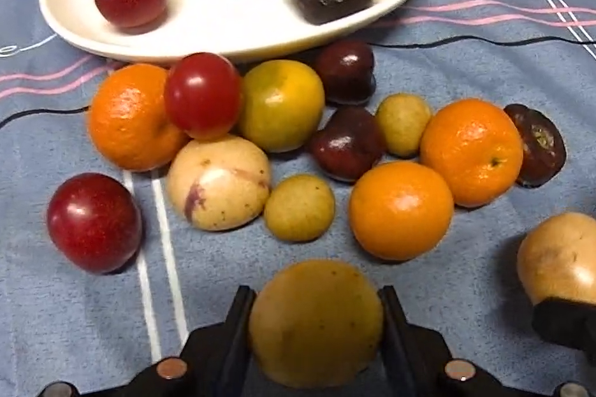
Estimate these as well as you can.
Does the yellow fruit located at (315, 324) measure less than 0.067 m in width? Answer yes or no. yes
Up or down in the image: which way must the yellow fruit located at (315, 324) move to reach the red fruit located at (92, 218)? up
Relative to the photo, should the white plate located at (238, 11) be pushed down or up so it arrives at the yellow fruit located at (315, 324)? down
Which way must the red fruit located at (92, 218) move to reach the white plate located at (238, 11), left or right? right
